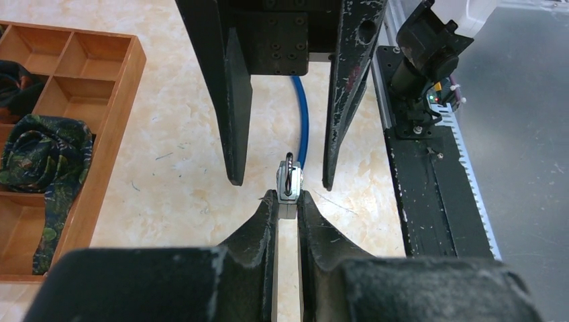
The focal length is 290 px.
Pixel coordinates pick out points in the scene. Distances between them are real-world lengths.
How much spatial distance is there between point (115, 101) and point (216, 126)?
136 millimetres

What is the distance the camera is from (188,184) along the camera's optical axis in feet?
1.29

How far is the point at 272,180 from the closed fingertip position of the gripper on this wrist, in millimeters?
262

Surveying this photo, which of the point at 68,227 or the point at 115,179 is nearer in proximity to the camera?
the point at 68,227

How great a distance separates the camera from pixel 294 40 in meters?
0.16

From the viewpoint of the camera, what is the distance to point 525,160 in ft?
1.55

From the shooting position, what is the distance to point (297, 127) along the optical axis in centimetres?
45.2

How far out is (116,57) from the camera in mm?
460

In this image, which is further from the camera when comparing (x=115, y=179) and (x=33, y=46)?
(x=33, y=46)

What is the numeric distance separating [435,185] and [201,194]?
0.34 meters

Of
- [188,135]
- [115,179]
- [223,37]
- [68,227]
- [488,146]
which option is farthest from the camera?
[488,146]

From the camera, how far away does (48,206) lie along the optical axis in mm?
315

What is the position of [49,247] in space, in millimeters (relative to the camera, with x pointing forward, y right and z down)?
(320, -268, 96)

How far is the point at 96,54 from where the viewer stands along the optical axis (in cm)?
45.7

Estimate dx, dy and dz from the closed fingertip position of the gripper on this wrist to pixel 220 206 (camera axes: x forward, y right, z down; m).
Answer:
(0.235, -0.091, 0.042)

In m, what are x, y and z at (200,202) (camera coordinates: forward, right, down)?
(0.383, -0.117, 0.055)

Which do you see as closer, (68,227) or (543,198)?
(68,227)

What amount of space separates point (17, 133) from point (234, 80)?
0.33 meters

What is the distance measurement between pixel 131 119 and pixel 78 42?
0.14 metres

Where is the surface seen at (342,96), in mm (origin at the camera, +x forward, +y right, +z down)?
(136, 25, -30)

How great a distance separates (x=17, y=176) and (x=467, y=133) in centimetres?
61.1

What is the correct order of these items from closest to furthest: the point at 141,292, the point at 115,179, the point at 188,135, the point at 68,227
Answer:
the point at 141,292, the point at 68,227, the point at 115,179, the point at 188,135

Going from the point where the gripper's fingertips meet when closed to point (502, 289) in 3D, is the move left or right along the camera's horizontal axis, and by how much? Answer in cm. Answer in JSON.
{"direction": "right", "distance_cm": 2.3}

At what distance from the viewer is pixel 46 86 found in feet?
1.24

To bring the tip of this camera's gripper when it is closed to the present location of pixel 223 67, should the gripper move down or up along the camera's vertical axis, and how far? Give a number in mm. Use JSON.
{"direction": "up", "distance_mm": 64}

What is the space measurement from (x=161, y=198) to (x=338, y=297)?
0.38m

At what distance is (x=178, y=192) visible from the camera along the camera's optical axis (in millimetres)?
386
